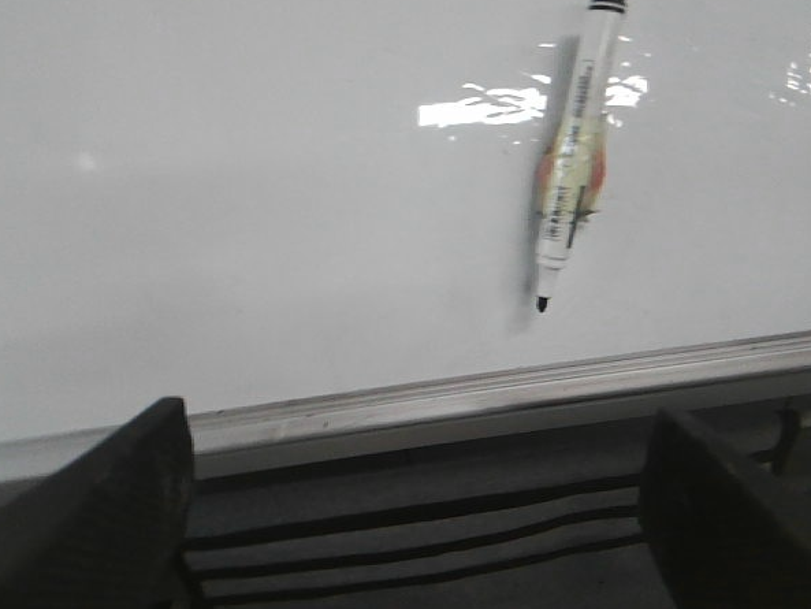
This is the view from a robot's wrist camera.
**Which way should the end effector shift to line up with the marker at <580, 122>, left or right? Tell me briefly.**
Right!

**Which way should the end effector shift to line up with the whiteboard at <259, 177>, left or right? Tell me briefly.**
Left!

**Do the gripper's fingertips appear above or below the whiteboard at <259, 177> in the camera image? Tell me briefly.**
The gripper's fingertips appear below the whiteboard at <259, 177> in the camera image.

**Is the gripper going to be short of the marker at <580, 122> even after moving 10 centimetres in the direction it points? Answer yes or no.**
Yes.

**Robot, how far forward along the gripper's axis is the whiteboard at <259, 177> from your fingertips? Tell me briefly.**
Looks like 20.0 centimetres.

